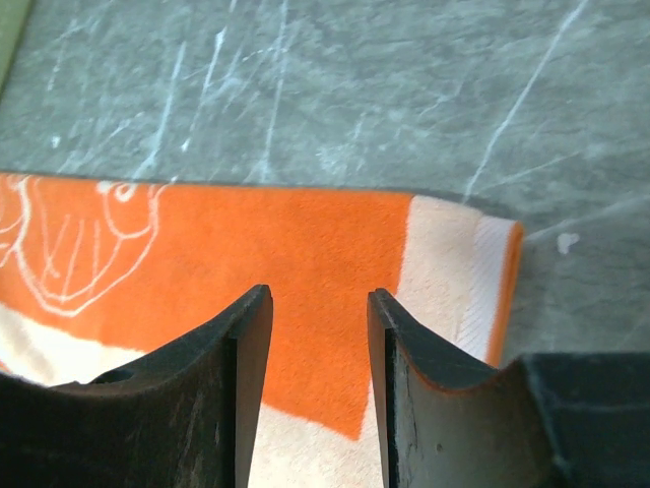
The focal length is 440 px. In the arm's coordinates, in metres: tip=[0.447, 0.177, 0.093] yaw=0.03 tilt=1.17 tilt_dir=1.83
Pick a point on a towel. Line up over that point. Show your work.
Towel: pixel (63, 271)
Going straight down, the gripper lands at: (402, 313)
Gap right in the picture ≈ -0.283 m
Gap up in the picture ≈ 0.043 m
Picture right, in the arm's axes = (cos(yaw), sin(yaw)) = (cos(0.03), sin(0.03)) = (1.000, 0.030)
Picture up, in the arm's axes = (-sin(yaw), cos(yaw)) = (-0.030, 1.000)
Move = gap right * picture right + gap up * picture up = -0.283 * (1.000, 0.030) + 0.043 * (-0.030, 1.000) = (-0.284, 0.035) m
New position = tip + move = (0.447, 0.177) + (-0.284, 0.035) = (0.163, 0.212) m
Length of the move = sqrt((-0.284)^2 + 0.035^2) = 0.286 m
Lined up already (within 0.02 m)? 0.286 >= 0.02, so no
